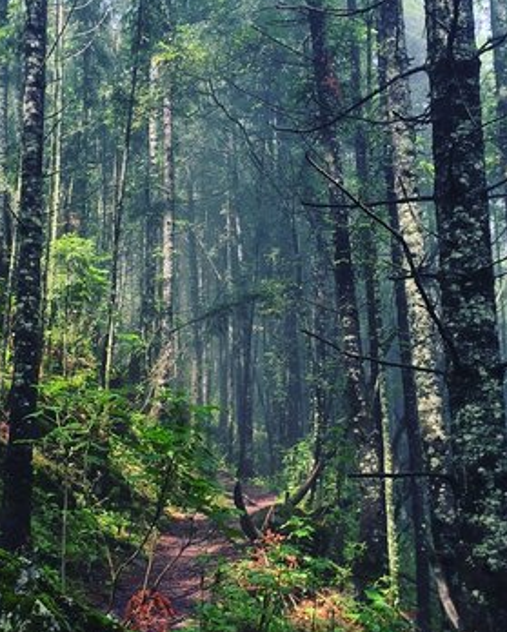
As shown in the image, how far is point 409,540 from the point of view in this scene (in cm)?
1751

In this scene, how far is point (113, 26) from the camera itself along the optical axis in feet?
89.3

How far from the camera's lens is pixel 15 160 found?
1547 cm

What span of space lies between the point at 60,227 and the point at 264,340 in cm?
1698

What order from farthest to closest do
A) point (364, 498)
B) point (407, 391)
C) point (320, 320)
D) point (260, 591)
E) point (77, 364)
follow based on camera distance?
point (320, 320) → point (77, 364) → point (407, 391) → point (364, 498) → point (260, 591)

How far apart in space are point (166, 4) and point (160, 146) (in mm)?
4531

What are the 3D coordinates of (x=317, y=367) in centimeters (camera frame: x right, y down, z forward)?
(136, 114, 1411)

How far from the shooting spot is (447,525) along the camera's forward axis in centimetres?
689

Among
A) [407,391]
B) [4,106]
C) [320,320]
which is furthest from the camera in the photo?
[320,320]

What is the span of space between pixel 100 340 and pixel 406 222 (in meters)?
10.8

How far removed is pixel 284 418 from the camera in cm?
2761

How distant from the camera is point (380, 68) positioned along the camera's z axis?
1036 cm

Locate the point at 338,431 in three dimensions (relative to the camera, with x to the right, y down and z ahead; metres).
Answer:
(1.65, 2.28, 12.74)

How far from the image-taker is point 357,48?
1470 centimetres

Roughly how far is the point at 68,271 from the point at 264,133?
51.6 feet

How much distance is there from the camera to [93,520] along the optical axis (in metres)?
9.93

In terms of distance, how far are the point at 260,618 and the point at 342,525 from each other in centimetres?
649

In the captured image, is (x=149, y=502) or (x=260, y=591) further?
(x=149, y=502)

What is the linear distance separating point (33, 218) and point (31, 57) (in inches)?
92.4

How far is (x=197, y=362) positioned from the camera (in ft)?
92.2

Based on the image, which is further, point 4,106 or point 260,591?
point 4,106

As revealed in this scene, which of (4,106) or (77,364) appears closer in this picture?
(77,364)

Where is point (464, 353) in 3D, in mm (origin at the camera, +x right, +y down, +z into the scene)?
(1220, 222, 3873)
